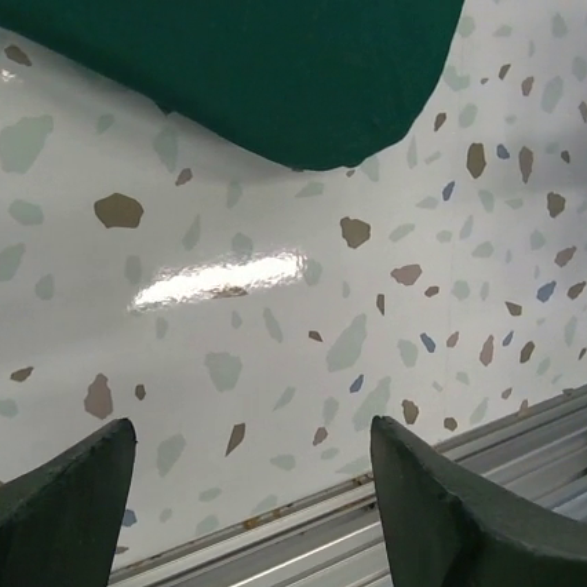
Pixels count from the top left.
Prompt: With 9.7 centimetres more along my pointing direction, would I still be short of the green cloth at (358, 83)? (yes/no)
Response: Yes.

